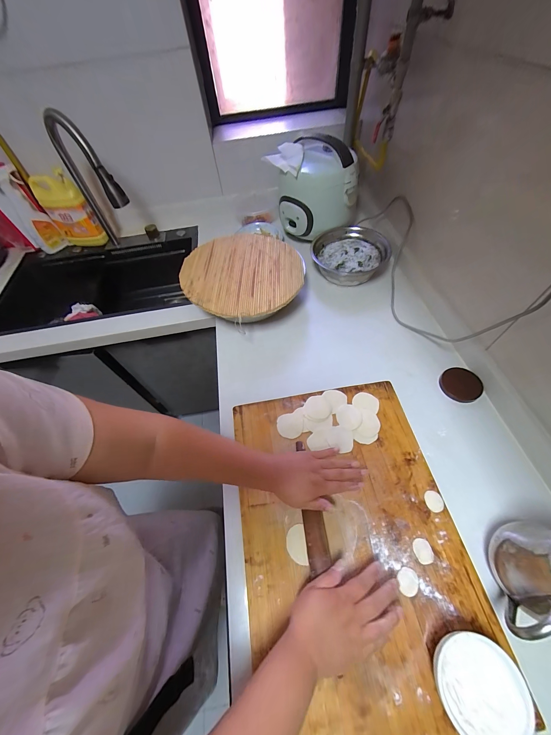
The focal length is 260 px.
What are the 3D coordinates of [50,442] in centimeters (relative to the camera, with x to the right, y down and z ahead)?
(-19.9, 6.6, 23.0)

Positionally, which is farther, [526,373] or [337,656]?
[526,373]

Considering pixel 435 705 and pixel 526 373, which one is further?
pixel 526 373

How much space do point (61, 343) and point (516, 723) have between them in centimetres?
110.0

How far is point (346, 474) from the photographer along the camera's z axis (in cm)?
44.2

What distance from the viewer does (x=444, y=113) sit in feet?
2.393

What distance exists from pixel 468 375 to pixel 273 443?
1.526 feet

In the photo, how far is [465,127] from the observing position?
2.510ft

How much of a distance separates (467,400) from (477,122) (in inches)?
32.26

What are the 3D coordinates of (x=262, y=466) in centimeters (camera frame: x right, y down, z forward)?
(-1.9, 14.4, 37.9)

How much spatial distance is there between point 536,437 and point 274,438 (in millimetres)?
538

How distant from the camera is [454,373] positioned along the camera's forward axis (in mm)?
595

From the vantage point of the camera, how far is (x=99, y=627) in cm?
24.8

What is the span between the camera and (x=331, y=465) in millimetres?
449

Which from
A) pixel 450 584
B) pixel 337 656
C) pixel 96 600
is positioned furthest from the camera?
pixel 450 584

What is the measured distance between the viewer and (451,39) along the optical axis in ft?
1.830

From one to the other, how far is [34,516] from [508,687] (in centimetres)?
53.7

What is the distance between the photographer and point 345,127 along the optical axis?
0.863m

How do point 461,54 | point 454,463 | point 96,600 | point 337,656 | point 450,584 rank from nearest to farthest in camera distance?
point 96,600
point 337,656
point 450,584
point 454,463
point 461,54

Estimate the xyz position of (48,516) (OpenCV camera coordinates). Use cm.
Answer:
(-18.6, 12.2, 21.3)

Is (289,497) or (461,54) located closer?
(289,497)

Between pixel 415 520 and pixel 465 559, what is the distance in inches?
3.17

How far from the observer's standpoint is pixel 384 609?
1.141 ft
